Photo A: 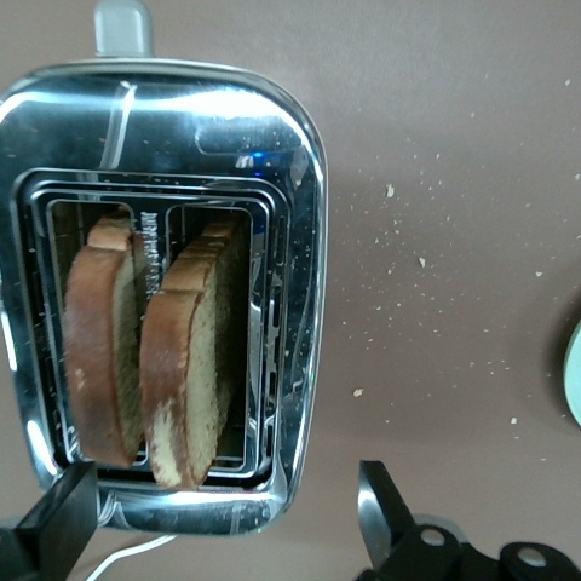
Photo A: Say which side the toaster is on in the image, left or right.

left

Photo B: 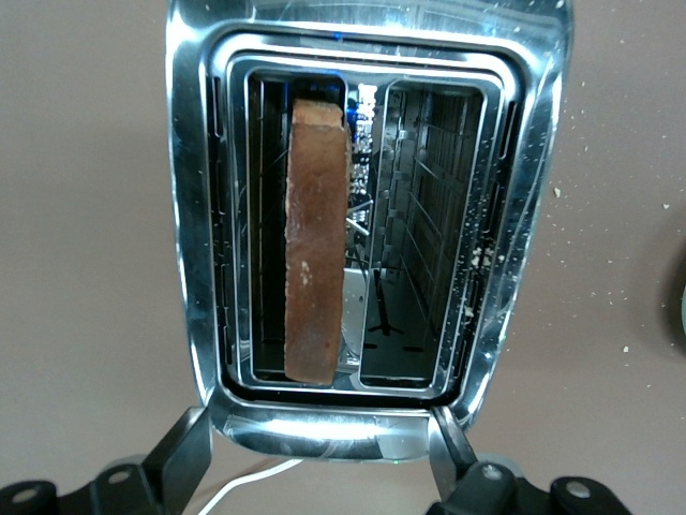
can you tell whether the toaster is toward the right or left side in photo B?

right

